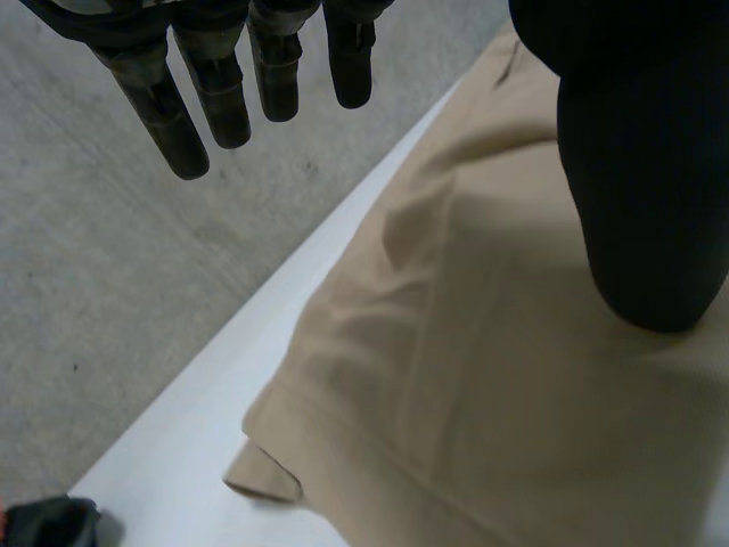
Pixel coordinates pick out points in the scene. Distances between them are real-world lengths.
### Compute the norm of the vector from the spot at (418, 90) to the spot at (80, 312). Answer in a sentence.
The spot at (418, 90) and the spot at (80, 312) are 64.4 cm apart.

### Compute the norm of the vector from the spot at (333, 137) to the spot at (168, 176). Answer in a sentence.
The spot at (333, 137) and the spot at (168, 176) are 26.2 cm apart.

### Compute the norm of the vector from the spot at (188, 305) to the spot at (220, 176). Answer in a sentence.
The spot at (188, 305) and the spot at (220, 176) are 18.9 cm apart.

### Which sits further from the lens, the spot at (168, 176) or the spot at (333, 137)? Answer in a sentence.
Looking at the spot at (333, 137) and the spot at (168, 176), the one further back is the spot at (333, 137).

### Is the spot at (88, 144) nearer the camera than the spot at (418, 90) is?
yes

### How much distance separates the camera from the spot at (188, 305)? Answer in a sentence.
The spot at (188, 305) sits 61.4 cm from the camera.

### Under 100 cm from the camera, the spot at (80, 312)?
yes

